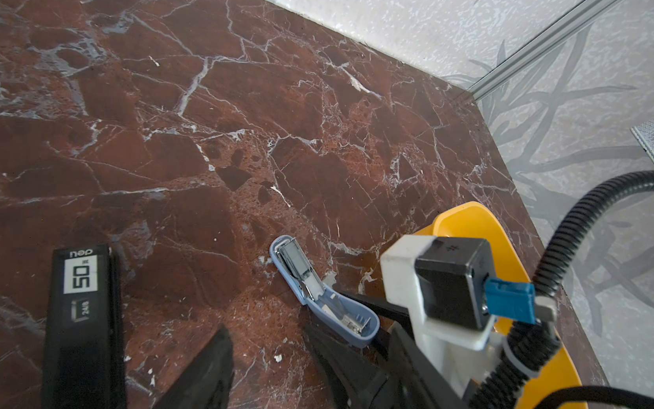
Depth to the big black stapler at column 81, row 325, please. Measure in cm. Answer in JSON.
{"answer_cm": 12.4}
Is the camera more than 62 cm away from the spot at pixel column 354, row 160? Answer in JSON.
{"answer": false}
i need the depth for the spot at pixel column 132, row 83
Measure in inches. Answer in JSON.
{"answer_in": 8.6}
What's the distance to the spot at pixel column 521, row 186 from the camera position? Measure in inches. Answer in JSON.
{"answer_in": 27.0}
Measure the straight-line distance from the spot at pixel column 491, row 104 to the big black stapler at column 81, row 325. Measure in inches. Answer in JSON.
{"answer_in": 34.8}
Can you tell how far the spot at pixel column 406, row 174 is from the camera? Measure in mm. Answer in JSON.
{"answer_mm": 403}
